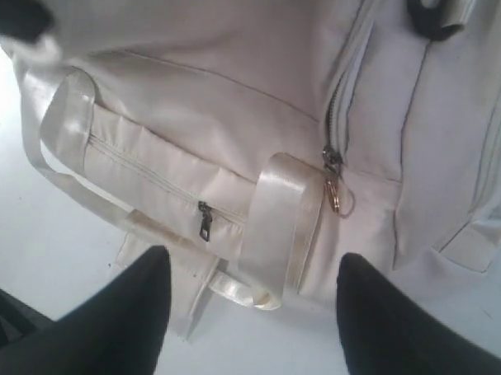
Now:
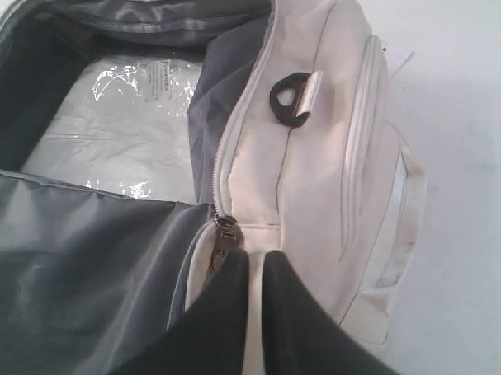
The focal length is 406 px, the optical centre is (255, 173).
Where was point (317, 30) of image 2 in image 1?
out of view
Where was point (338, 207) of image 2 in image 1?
[478, 160]
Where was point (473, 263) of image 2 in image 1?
out of view
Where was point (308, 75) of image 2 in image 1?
out of view
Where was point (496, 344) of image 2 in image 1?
out of view
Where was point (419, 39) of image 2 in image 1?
out of view
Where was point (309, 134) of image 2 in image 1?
[455, 54]
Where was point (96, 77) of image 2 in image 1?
out of view
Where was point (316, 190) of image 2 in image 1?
[453, 139]
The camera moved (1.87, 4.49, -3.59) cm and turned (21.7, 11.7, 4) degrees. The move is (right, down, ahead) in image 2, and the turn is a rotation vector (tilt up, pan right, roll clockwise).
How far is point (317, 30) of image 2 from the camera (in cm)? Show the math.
Same point in image 1: out of view, so can't triangulate
Depth by eye ~ 30.5 cm
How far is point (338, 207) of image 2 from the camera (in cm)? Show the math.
Same point in image 1: (478, 160)
Lens distortion: small
Without the rotation = (478, 160) rotated by (-21.7, -11.7, -4) degrees = (392, 301)
Parallax in y = 301 - 207 = 94 px
Pixels from centre = 301 - 173 = 128 px
Depth = (focal length * move down - pixels from centre * move ahead) / parallax = (406 * 4.49 - 128 * (-3.59)) / 94 = (1822.94 - (-459.52)) / 94 = 2282.46 / 94 = 24.3 cm
